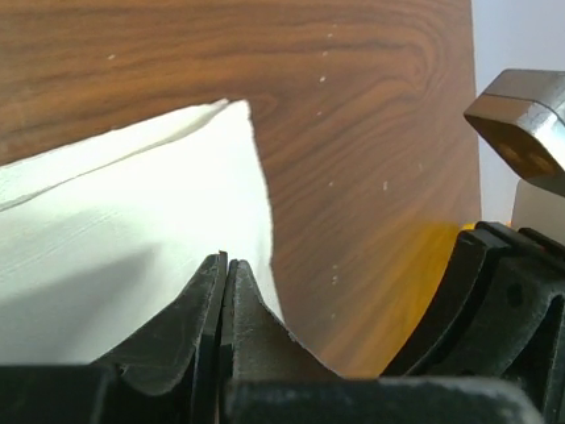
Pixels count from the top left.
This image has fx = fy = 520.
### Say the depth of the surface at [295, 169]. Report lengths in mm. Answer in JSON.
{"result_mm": 242}

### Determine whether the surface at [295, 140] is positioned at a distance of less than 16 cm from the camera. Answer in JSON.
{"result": false}

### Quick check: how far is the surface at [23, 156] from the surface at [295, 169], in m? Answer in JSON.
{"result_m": 0.139}

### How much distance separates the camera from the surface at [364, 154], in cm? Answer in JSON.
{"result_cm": 31.6}

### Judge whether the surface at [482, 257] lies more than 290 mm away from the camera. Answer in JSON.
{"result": false}

